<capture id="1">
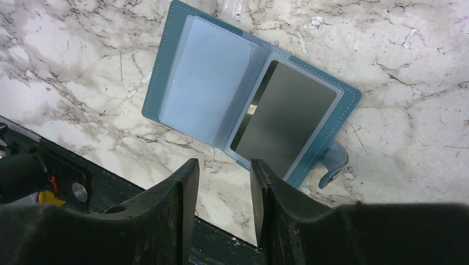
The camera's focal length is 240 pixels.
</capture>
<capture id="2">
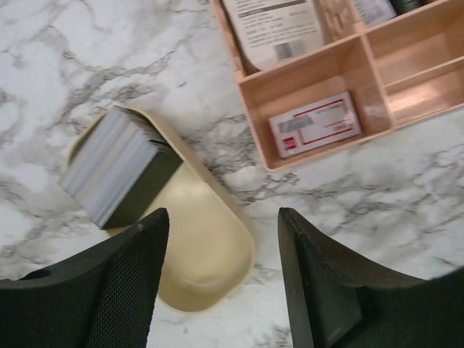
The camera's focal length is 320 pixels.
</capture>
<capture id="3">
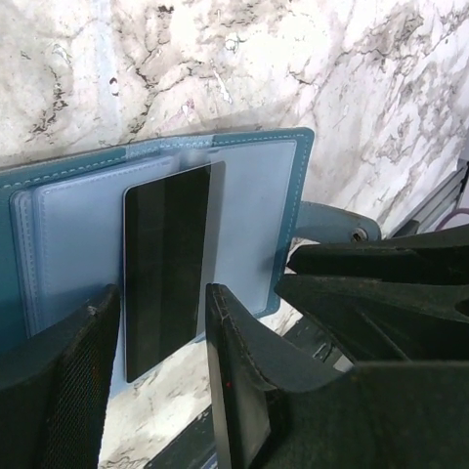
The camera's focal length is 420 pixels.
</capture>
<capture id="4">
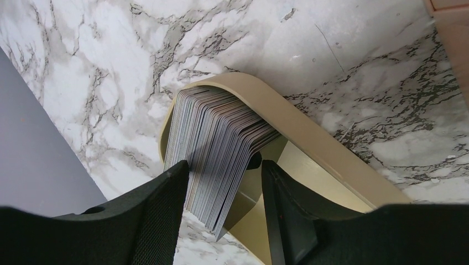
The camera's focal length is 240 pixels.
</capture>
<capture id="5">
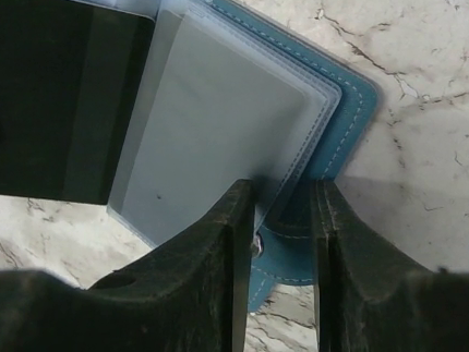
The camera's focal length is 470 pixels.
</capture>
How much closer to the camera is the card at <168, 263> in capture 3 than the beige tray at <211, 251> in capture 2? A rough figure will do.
14 cm
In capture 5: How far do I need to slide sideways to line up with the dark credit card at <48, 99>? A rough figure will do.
Left 8 cm
